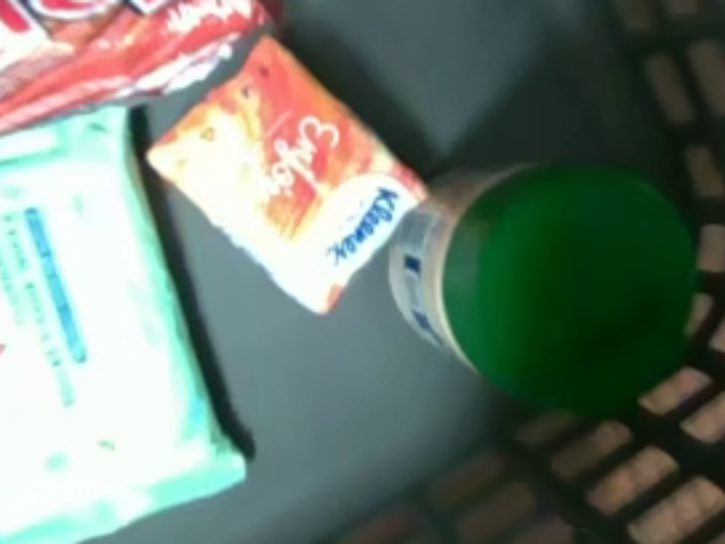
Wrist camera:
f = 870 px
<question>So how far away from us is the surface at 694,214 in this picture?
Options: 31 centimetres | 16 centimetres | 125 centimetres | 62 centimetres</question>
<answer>31 centimetres</answer>
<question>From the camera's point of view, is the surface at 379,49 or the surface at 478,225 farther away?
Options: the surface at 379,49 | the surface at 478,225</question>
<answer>the surface at 379,49</answer>
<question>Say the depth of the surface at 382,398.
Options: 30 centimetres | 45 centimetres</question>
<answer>30 centimetres</answer>
